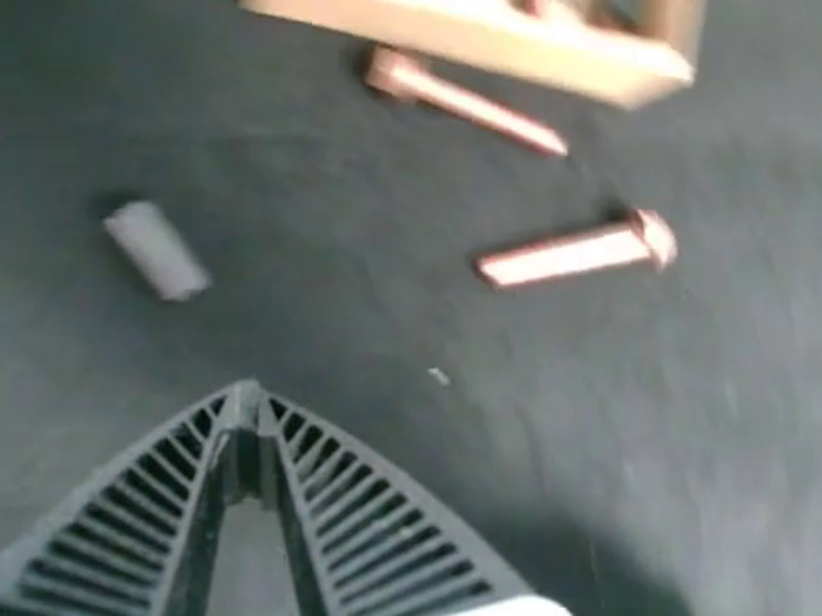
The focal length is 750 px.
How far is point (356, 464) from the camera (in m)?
0.11
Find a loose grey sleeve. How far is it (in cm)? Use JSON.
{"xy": [155, 248], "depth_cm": 26.8}
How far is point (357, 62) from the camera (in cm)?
28.8
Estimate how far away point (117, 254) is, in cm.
27.2
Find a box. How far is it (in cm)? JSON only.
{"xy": [472, 48], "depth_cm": 28.5}
